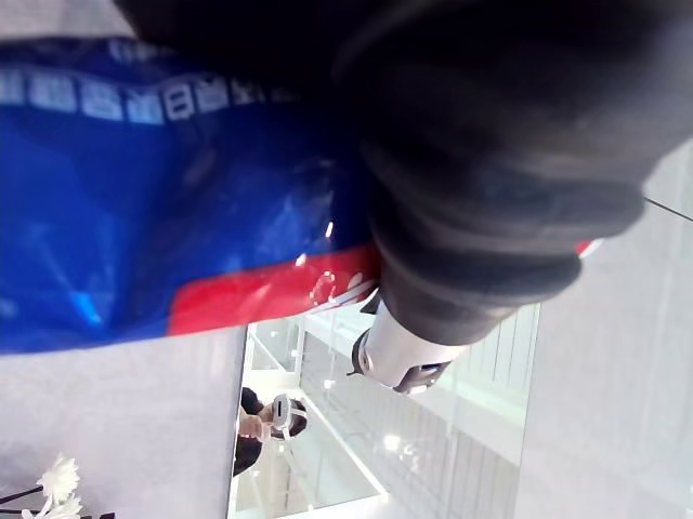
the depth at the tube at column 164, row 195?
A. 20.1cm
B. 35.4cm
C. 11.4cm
C
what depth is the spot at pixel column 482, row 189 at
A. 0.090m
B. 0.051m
A
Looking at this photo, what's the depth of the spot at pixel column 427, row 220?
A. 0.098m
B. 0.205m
A
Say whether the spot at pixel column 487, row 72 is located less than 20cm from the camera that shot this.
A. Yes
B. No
A
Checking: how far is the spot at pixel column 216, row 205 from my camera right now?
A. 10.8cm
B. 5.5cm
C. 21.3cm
A
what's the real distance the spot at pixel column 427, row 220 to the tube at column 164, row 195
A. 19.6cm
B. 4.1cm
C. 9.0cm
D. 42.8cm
C
